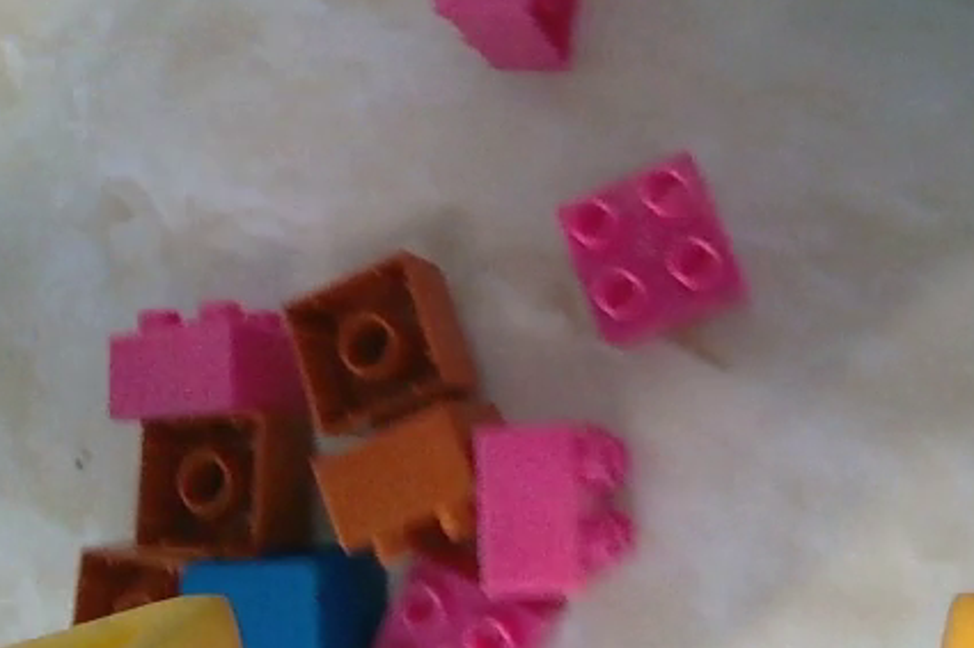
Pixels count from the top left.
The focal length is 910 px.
**Question:** distance camera the pink brick at (544, 509)
(A) 20.0 inches
(B) 6.7 inches
(C) 11.6 inches
**Answer:** B

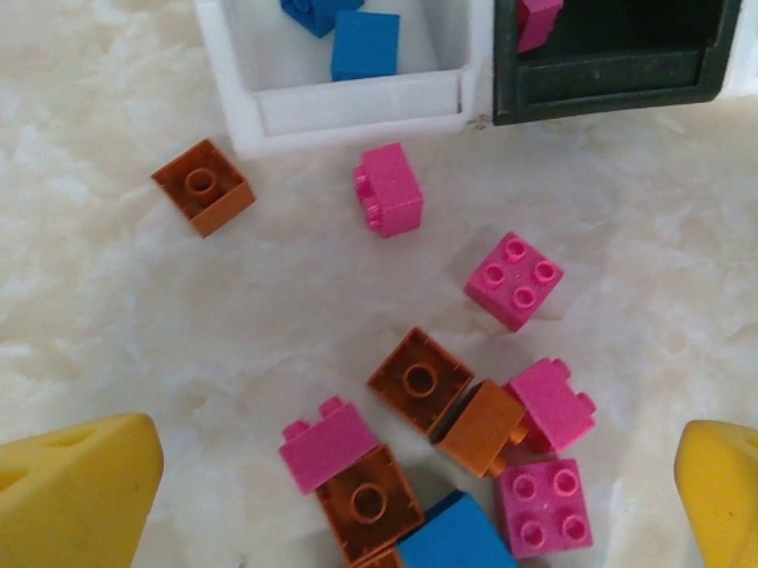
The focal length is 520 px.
**Question:** distance camera the black tray at (608, 66)
(A) 24.7 inches
(B) 6.2 inches
(C) 9.9 inches
(D) 15.6 inches
**Answer:** C

